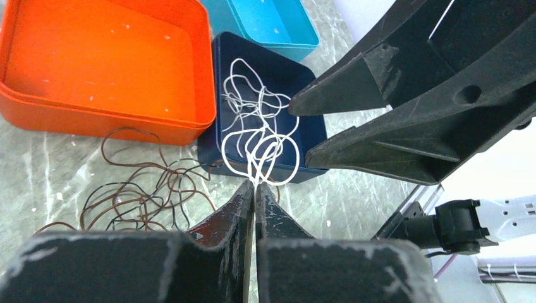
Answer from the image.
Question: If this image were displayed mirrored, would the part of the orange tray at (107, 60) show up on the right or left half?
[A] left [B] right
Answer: [B] right

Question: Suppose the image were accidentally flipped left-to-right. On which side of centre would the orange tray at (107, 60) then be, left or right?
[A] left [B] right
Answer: [B] right

